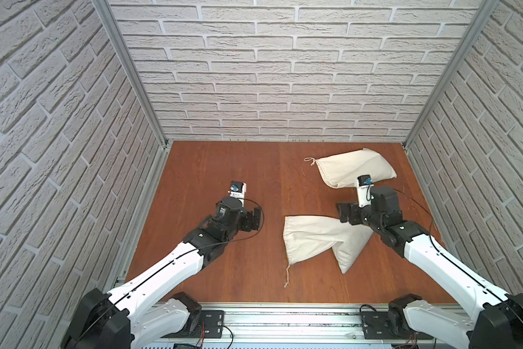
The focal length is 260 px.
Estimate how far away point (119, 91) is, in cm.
91.9
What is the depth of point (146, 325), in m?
0.518
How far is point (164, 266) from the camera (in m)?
0.507
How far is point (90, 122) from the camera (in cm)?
76.7
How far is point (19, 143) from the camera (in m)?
0.546
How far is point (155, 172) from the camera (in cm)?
116.4
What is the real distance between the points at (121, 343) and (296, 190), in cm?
76.2
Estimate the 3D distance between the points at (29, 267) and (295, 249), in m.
0.690
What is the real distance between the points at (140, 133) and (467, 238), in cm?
129.4
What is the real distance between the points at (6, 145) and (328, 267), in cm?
89.0
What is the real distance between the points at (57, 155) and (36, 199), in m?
0.118
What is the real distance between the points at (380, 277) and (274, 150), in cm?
66.7
